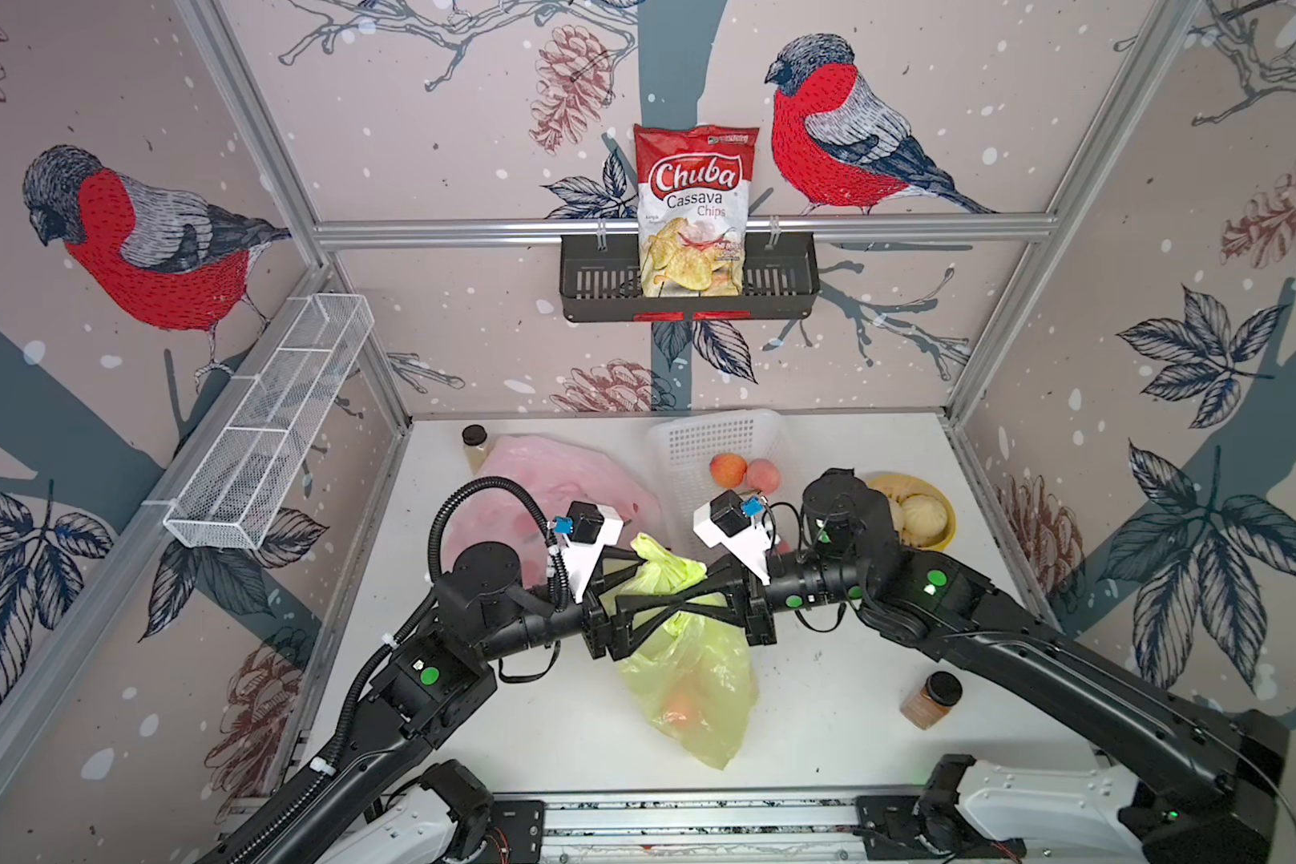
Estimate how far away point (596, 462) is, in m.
1.102
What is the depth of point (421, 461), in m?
1.173
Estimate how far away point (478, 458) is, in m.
1.075
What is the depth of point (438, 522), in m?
0.471
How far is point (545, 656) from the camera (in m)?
0.595
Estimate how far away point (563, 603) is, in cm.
53.7
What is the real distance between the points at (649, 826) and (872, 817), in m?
0.287
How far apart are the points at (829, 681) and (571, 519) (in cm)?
54.1
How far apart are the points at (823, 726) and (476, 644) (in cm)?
56.5
